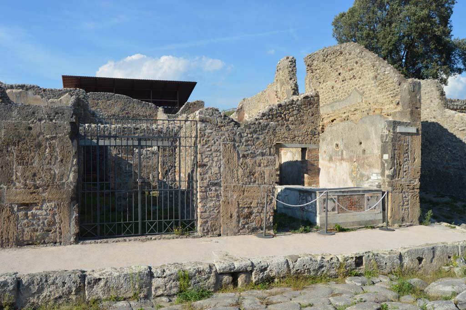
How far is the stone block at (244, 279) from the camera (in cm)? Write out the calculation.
Edge pixels: (236, 280), (251, 280)
Physical span: about 21.6 cm
Apparent span = 251 - 236 = 15 px
Focal length: about 380 px
Distance = focal length * physical span / apparent span = 380 * 21.6 / 15 = 547.2 cm
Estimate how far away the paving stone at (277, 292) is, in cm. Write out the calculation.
Edge pixels: (267, 293), (291, 289)
Physical span: about 34.0 cm
Apparent span = sqrt((291 - 267)^2 + (293 - 289)^2) = 24 px
Distance = focal length * physical span / apparent span = 380 * 34.0 / 24 = 538.3 cm
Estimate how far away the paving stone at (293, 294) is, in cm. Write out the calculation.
Edge pixels: (285, 296), (300, 292)
Physical span: about 21.1 cm
Apparent span = sqrt((300 - 285)^2 + (296 - 292)^2) = 16 px
Distance = focal length * physical span / apparent span = 380 * 21.1 / 16 = 501.1 cm
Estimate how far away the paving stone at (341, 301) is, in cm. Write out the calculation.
Edge pixels: (329, 300), (353, 296)
Physical span: about 30.4 cm
Apparent span = sqrt((353 - 329)^2 + (300 - 296)^2) = 24 px
Distance = focal length * physical span / apparent span = 380 * 30.4 / 24 = 481.3 cm
